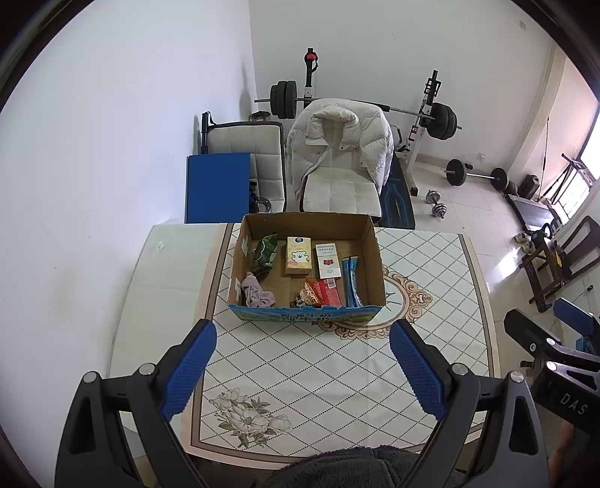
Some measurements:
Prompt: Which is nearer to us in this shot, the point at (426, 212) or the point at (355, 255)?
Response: point at (355, 255)

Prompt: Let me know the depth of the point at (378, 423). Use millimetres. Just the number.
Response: 399

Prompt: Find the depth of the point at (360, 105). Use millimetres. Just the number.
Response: 1033

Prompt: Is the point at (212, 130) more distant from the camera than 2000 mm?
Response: no

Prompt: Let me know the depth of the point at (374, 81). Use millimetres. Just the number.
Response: 1496

